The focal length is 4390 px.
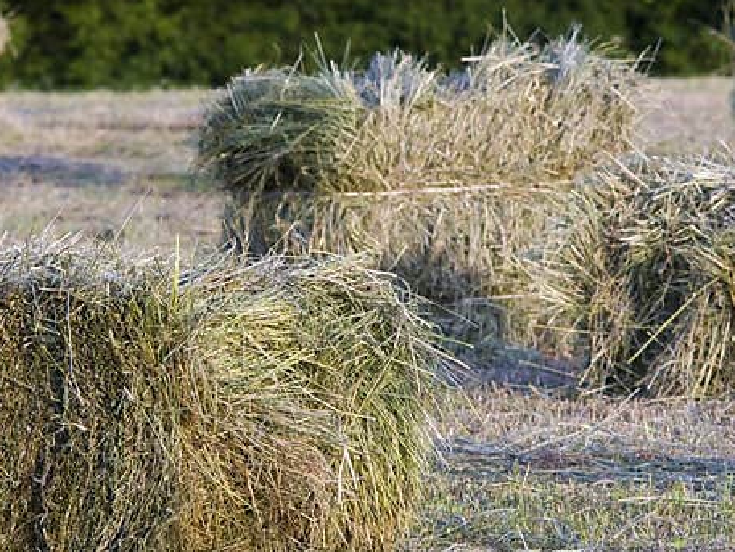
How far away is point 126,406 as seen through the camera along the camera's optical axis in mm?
11560

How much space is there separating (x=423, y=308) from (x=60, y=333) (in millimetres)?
8202

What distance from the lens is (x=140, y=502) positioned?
11.6 meters

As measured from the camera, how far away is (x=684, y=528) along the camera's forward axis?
12691mm

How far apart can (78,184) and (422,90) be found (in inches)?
459

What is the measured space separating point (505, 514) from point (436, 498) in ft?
1.64

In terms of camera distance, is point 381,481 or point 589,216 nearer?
point 381,481

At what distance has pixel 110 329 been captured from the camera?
38.2ft

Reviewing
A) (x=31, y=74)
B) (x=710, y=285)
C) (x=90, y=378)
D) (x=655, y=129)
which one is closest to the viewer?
(x=90, y=378)

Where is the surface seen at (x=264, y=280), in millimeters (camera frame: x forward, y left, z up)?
(12545, 294, -14)

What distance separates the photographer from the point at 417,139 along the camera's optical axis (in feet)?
65.5

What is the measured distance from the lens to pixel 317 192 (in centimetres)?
1940

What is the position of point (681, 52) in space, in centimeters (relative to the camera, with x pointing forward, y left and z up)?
(6736, -480, 342)

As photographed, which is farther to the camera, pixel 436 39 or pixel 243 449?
pixel 436 39

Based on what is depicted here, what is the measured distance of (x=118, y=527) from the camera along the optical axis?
457 inches

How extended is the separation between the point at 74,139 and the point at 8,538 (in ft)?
87.7

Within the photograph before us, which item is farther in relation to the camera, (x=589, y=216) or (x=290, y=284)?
(x=589, y=216)

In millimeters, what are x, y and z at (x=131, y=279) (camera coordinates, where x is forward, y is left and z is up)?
(11846, 638, -9)

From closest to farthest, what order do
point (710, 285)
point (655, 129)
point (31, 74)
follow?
point (710, 285), point (655, 129), point (31, 74)

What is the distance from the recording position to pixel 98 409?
38.0 ft

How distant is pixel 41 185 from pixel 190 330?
765 inches

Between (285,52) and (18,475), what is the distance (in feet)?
165

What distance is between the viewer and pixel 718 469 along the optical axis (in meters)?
14.3
